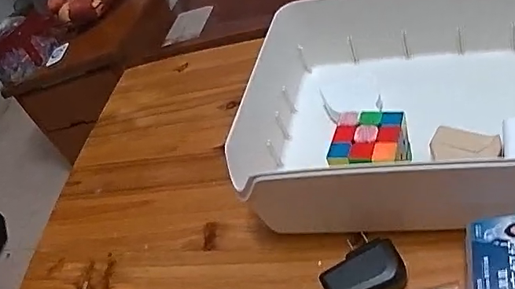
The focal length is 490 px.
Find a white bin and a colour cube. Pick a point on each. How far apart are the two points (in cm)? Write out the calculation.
White bin: at (476, 53), depth: about 48.0 cm
Colour cube: at (366, 138), depth: about 36.9 cm
Offset across the image: about 16.8 cm
Depth offset = 48.0 - 36.9 = 11.1 cm
Distance = sqrt(offset across the image^2 + depth offset^2) = sqrt(16.8^2 + 11.1^2) = 20.1 cm
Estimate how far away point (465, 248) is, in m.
0.33
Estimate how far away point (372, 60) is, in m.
0.51
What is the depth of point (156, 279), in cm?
40.9
